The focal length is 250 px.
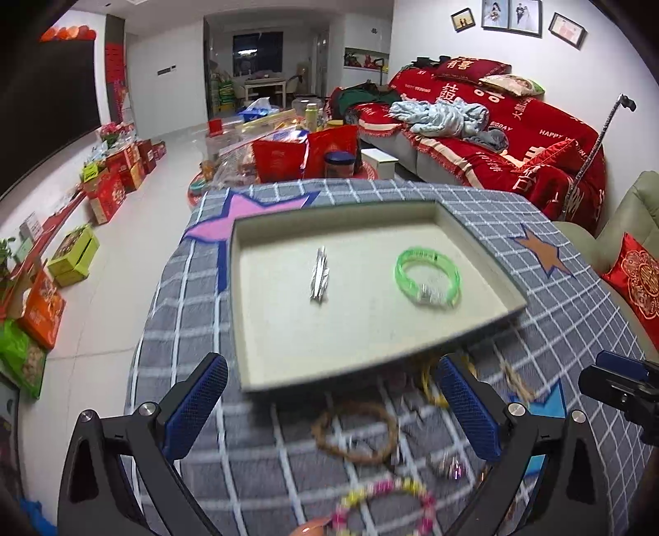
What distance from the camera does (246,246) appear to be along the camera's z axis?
29.9 cm

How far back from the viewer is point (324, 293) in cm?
25.3

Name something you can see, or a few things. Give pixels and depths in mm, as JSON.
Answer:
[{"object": "tray", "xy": [371, 367], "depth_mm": 170}]

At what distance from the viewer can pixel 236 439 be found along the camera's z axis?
0.152 m

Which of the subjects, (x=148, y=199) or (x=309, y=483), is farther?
(x=148, y=199)

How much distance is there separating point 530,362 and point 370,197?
346 millimetres

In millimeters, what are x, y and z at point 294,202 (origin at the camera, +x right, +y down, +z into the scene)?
(-60, -126, 387)

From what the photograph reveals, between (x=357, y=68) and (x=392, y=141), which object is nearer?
(x=392, y=141)

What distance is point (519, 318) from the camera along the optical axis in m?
0.242

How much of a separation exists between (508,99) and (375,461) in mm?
2117

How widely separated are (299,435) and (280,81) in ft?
19.563

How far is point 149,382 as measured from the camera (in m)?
0.170

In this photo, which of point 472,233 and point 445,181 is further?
point 445,181

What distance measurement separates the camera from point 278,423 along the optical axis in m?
0.165

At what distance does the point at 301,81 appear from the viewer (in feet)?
14.136

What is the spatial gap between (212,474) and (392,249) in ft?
0.985

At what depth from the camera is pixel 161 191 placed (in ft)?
5.418

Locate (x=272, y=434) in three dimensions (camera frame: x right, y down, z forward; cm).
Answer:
(-4.4, 11.1, 15.8)
